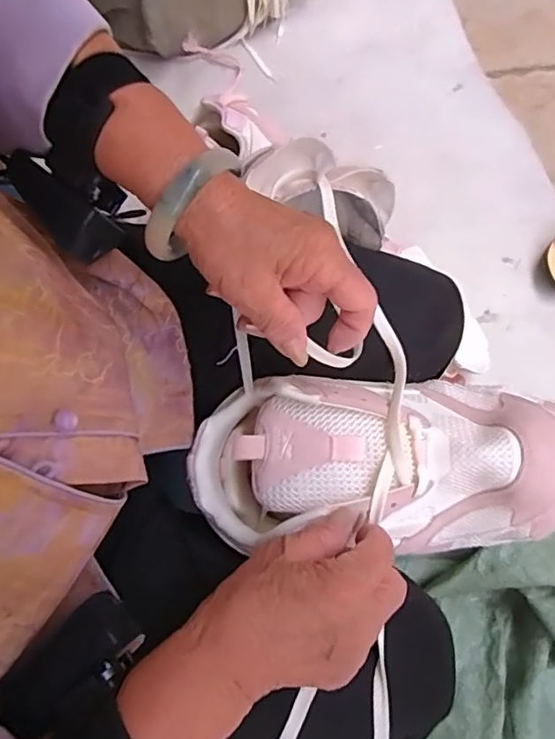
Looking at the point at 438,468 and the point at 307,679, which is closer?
the point at 307,679

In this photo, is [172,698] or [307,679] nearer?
[172,698]

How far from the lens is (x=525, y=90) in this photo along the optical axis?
2.969ft

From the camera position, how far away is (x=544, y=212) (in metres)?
0.852

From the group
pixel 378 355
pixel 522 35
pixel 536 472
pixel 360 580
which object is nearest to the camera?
pixel 360 580

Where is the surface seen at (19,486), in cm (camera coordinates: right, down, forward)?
(-10.8, 4.9, 23.6)

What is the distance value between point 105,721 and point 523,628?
1.995 feet

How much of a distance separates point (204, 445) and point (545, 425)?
0.219 m

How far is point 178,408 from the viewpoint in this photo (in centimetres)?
39.3

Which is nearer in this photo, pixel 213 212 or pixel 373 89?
pixel 213 212

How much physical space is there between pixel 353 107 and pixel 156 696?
0.908m

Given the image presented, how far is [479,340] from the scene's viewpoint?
78.0 centimetres

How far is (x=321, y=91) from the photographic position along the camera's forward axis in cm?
93.0

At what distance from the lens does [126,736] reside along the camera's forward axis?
0.788 feet

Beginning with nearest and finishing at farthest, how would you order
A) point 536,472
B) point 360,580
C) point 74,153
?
1. point 360,580
2. point 74,153
3. point 536,472

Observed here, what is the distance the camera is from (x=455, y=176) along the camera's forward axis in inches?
35.19

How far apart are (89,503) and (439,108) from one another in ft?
2.912

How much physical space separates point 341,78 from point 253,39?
0.158 meters

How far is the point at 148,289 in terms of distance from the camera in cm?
37.0

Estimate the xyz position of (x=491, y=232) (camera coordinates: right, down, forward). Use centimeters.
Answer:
(32.7, -21.0, 85.7)

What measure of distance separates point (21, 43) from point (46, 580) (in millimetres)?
252

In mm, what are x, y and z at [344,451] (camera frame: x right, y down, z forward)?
(42, 51, 348)

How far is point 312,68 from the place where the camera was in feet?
3.051
